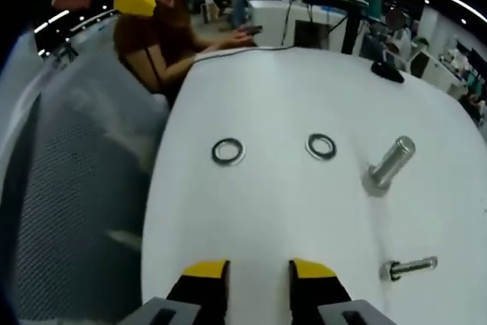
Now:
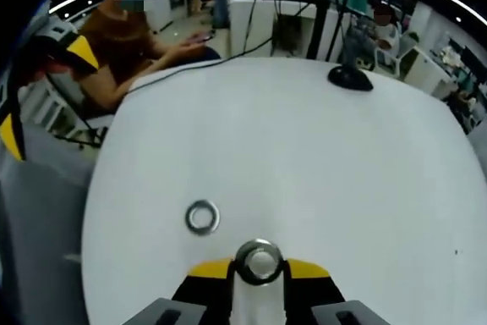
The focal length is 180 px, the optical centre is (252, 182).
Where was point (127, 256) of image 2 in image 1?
[232, 188]
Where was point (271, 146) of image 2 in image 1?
[352, 106]
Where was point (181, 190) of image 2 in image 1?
[291, 126]
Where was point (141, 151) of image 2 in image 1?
[234, 99]
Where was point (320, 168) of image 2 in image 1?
[388, 125]
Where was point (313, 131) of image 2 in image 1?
[375, 101]
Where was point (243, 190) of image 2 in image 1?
[344, 130]
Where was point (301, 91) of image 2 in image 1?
[356, 76]
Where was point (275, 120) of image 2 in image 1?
[347, 90]
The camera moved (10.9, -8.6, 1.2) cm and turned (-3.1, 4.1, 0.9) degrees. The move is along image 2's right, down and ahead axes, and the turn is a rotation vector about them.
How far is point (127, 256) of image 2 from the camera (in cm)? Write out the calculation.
Match in image 1: (232, 188)
Lens distortion: too large to triangulate
Estimated depth ~ 15.0 cm
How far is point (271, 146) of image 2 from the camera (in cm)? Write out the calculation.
Match in image 1: (352, 106)
Lens distortion: too large to triangulate
Estimated depth ~ 21.6 cm
